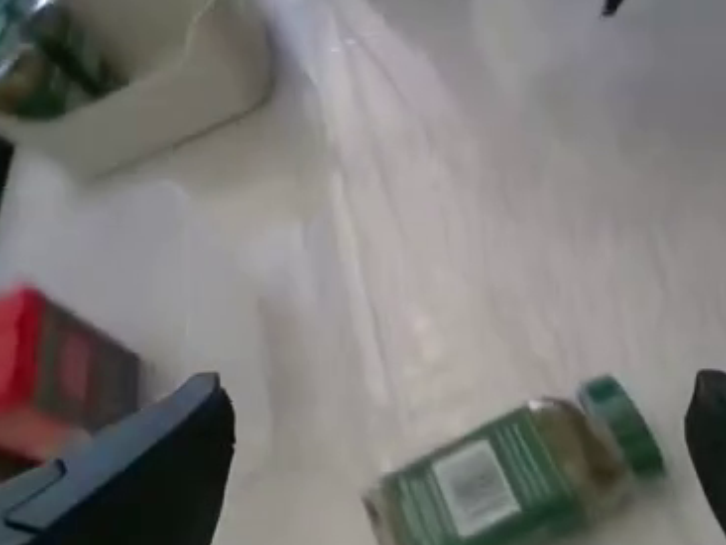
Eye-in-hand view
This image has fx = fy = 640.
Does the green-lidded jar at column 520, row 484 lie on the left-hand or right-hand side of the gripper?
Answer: right
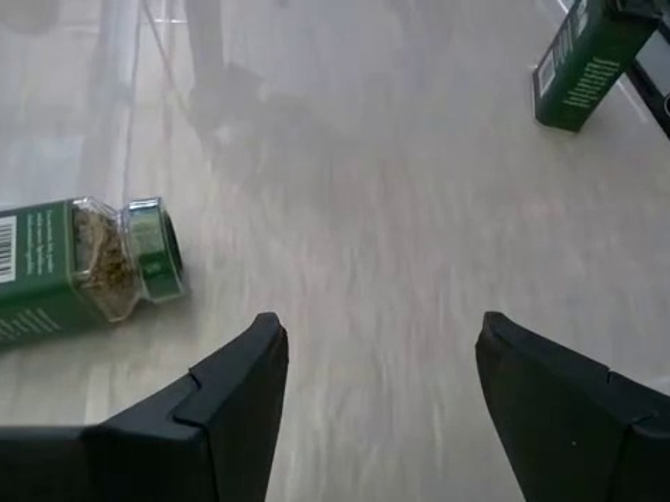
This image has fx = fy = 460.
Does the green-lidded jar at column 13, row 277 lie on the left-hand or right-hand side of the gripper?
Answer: left
